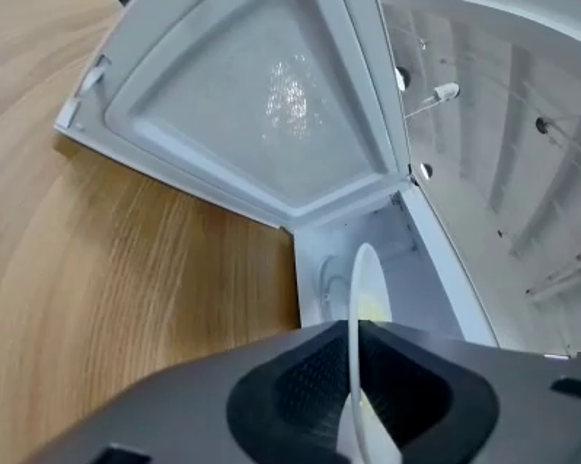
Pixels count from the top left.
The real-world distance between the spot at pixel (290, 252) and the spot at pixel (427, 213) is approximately 0.248 m.
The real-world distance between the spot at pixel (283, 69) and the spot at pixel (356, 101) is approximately 0.073 m.
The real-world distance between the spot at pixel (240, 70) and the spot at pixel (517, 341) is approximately 6.572 m.
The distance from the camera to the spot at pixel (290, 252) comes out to 0.414 m.
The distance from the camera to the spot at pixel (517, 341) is 3.157 m.
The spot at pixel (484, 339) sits 0.169 m from the camera.
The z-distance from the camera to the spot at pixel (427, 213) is 0.279 m.
